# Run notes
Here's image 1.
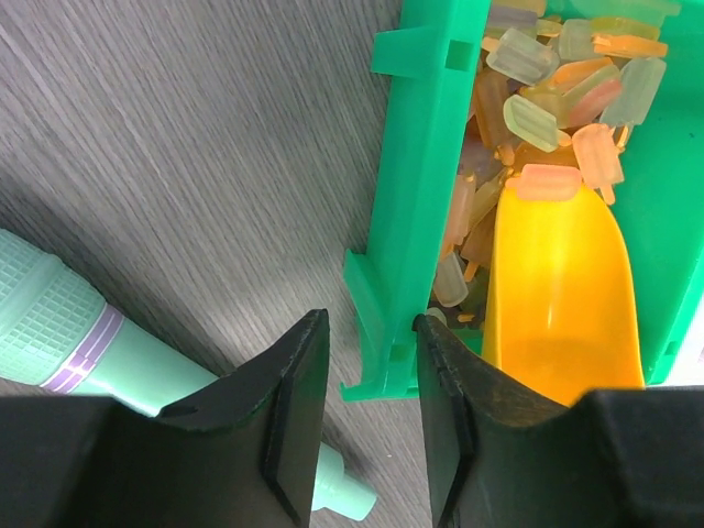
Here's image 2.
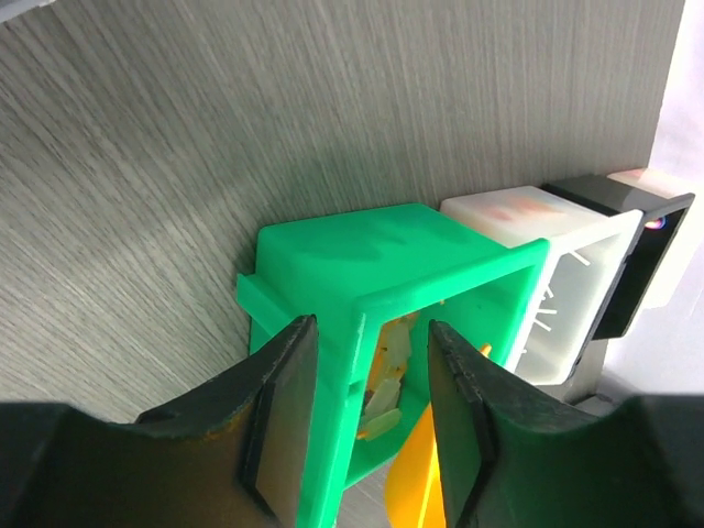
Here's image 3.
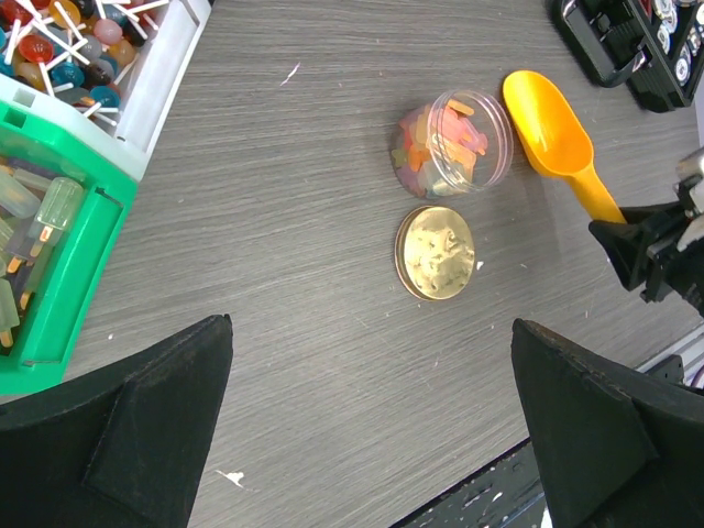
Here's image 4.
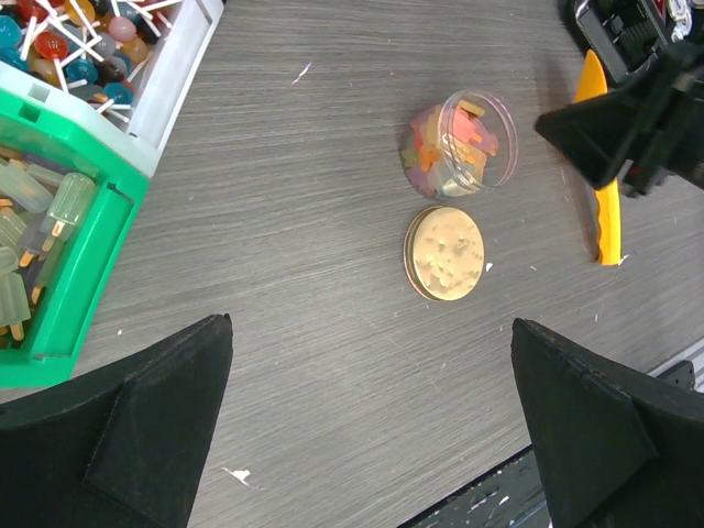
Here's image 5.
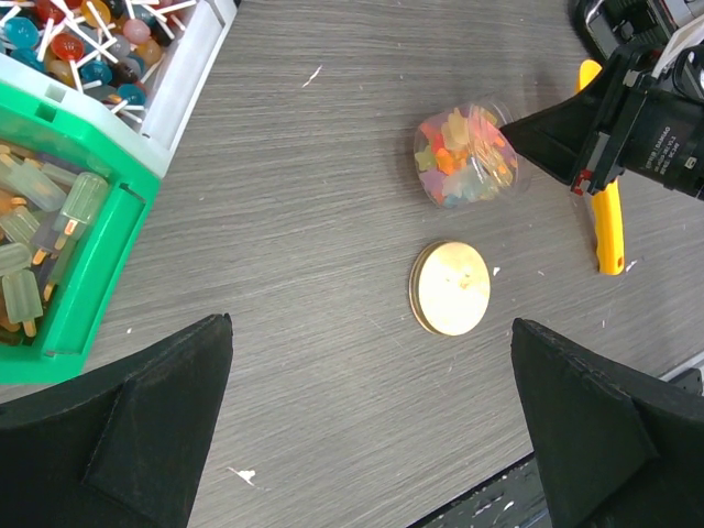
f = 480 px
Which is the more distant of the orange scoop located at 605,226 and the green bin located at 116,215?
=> the orange scoop
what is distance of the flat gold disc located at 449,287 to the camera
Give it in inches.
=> 16.1in
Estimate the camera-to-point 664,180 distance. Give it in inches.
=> 12.1in
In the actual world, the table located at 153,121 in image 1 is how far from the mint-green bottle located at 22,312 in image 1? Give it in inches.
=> 3.2in
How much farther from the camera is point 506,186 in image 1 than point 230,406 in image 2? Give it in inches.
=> 4.3in
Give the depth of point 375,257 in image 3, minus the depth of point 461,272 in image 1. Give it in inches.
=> 7.3in
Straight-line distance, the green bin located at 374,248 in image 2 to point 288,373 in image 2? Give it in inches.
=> 4.0in
